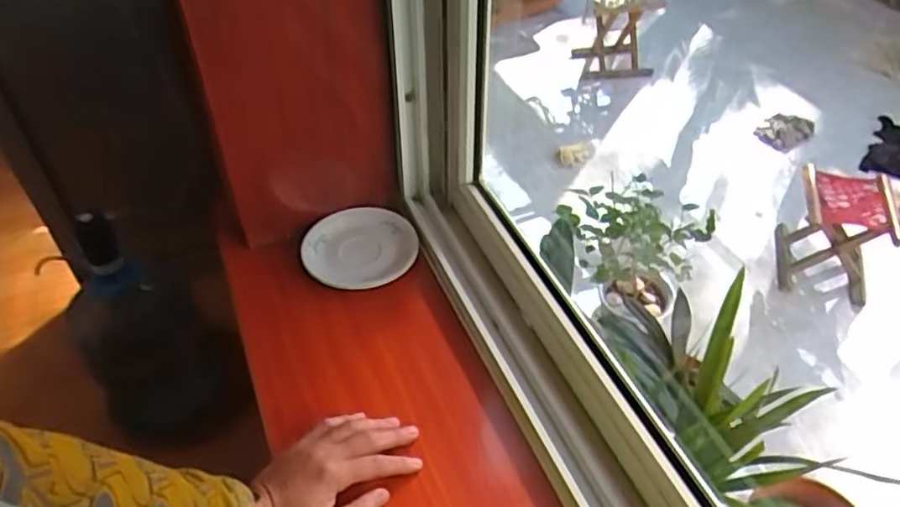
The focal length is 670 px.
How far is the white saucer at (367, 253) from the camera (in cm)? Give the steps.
Opposite edges: (299, 248), (419, 248)
Real size ≈ 15.2 cm
Apparent size = 419 − 299 = 120 px
Depth = focal length × real size ÷ apparent size = 670 × 15.2 ÷ 120 = 84.9 cm
